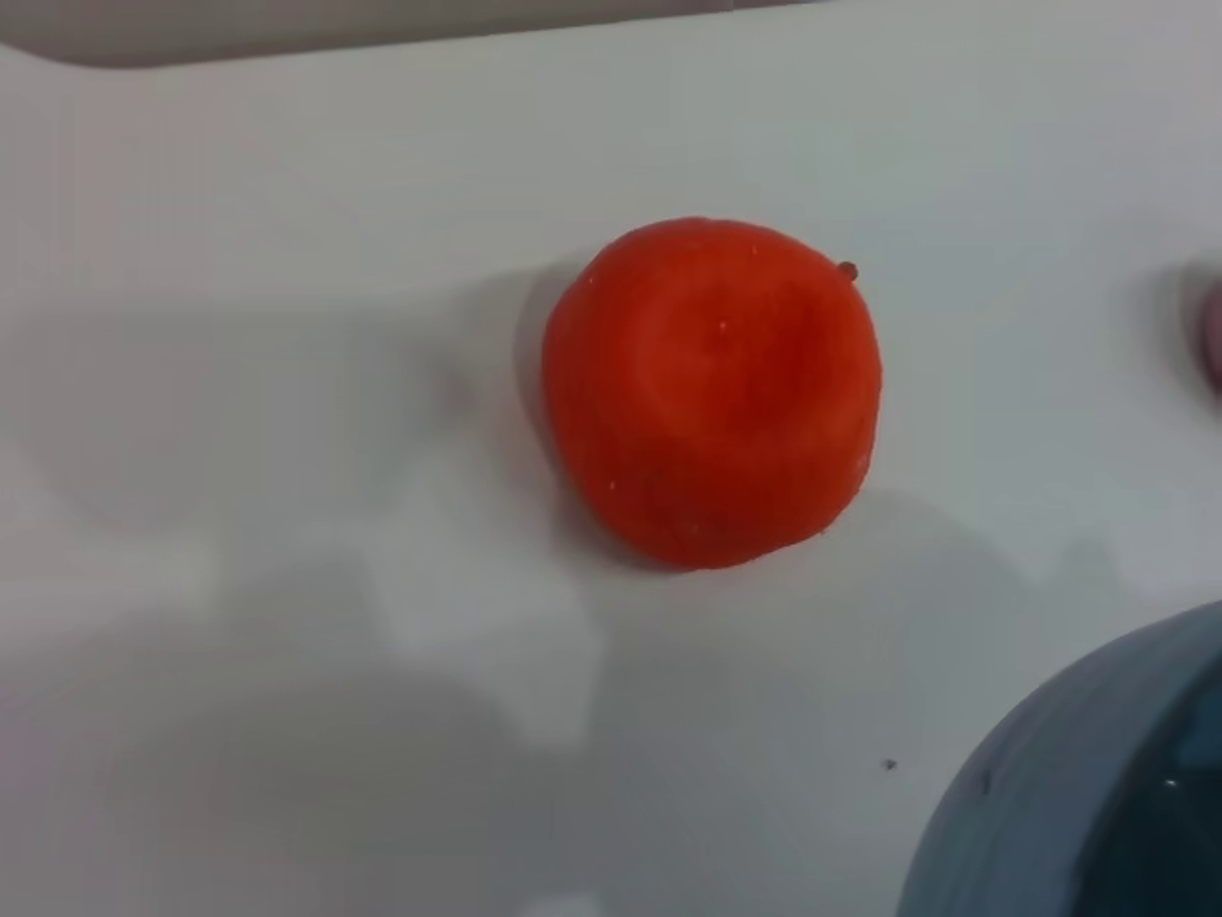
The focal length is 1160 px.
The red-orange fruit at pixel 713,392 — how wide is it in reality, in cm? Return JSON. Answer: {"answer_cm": 7.7}
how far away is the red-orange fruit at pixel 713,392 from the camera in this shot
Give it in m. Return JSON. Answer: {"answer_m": 0.256}
